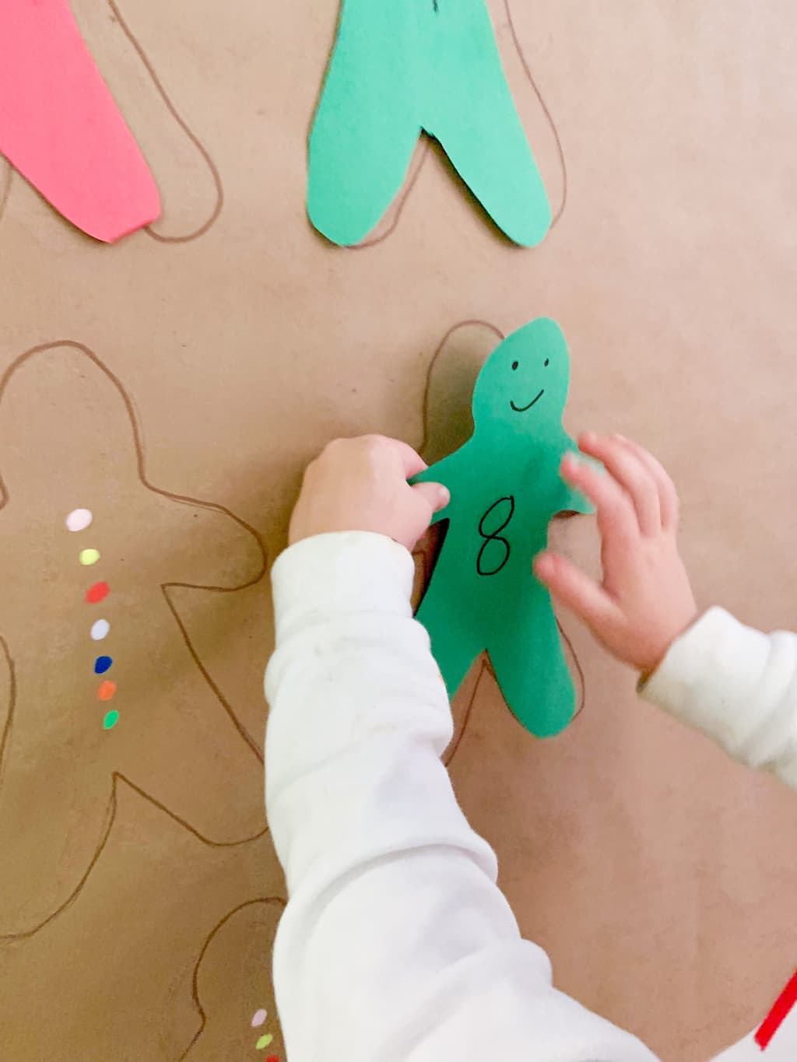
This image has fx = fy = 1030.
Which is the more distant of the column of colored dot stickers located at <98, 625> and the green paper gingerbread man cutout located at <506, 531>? From the camera's viewpoint, the farther of the column of colored dot stickers located at <98, 625> and the green paper gingerbread man cutout located at <506, 531> is the green paper gingerbread man cutout.
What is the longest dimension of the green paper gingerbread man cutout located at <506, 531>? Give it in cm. At its longest, the green paper gingerbread man cutout located at <506, 531> measures roughly 20.2 cm.
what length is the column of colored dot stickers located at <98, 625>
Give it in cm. Taking its longest dimension, the column of colored dot stickers located at <98, 625> measures about 9.4 cm.
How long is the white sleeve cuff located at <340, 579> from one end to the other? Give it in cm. The actual length of the white sleeve cuff located at <340, 579> is close to 6.1 cm.
